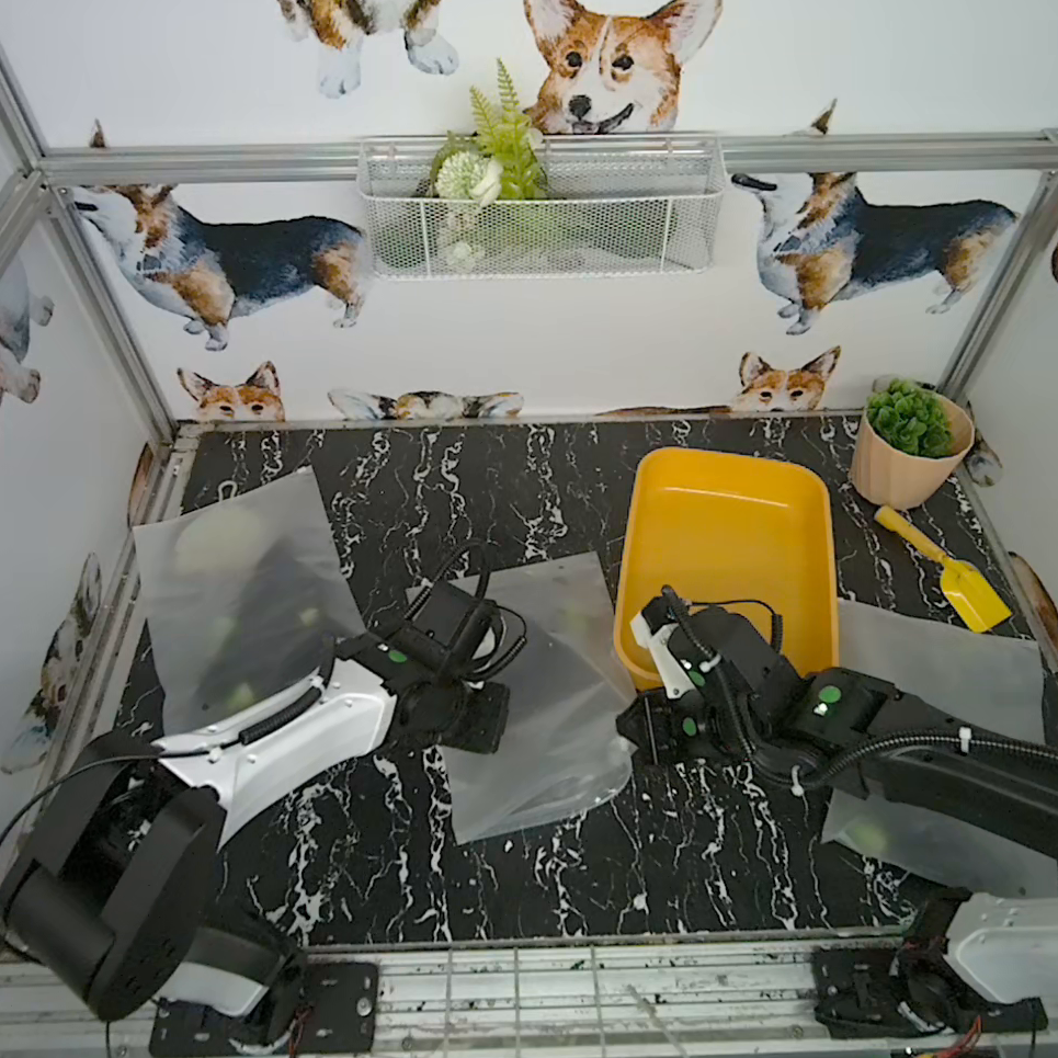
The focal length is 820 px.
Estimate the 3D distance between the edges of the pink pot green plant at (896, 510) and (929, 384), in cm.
17.3
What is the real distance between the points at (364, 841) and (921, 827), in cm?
56.0
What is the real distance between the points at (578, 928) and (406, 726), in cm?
31.9
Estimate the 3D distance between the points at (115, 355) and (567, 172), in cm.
66.2
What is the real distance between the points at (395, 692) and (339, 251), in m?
0.65
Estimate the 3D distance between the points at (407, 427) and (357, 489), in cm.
15.0
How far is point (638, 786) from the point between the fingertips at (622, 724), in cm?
11.3
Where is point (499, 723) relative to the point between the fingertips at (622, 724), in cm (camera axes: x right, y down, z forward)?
-12.2, -1.2, -4.0
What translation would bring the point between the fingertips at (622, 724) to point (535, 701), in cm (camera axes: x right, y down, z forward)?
-8.5, 0.2, 10.0
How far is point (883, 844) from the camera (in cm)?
81.9
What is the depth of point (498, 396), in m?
1.25
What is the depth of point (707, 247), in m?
0.97
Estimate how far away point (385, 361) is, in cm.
121.8
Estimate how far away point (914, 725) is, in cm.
55.8
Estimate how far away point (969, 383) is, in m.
1.20
